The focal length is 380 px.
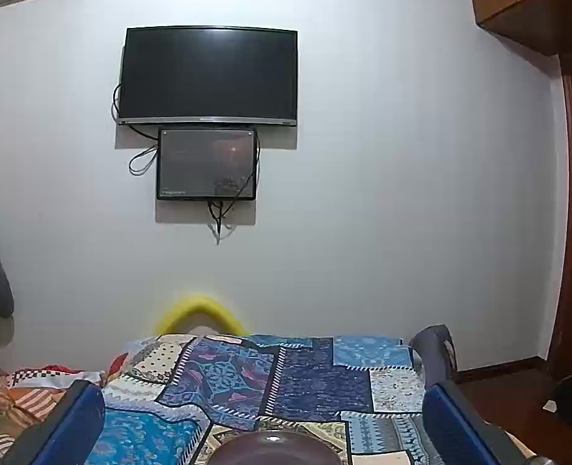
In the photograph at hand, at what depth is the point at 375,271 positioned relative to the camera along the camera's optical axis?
1728 millimetres

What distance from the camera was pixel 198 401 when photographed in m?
0.609

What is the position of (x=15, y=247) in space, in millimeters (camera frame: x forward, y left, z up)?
(1376, 1178, -35)

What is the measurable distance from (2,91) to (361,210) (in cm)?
175.6

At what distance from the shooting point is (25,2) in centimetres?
128.7

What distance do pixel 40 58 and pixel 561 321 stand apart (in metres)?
3.129

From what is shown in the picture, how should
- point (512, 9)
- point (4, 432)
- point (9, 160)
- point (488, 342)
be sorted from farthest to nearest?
point (488, 342), point (512, 9), point (9, 160), point (4, 432)

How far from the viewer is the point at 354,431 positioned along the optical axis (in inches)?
23.77

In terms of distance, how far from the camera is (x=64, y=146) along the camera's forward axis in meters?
1.405

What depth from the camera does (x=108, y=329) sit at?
1498mm

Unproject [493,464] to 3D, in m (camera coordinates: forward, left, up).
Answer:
(0.069, -0.051, -0.053)

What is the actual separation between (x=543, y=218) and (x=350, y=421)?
2.007 meters

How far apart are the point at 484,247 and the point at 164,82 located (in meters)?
1.737

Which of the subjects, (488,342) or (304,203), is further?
(488,342)

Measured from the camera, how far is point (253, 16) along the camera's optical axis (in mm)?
1525

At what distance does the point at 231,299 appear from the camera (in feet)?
5.269

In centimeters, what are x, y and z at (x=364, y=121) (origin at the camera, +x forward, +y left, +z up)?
(166.1, -35.5, 50.4)

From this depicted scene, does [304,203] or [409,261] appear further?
[409,261]

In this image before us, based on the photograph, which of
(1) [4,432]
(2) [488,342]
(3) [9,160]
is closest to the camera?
(1) [4,432]

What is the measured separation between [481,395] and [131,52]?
2.400 meters

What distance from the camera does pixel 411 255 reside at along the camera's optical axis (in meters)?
1.759

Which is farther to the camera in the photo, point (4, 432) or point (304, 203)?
point (304, 203)

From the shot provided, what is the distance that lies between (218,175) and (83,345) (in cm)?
95.4
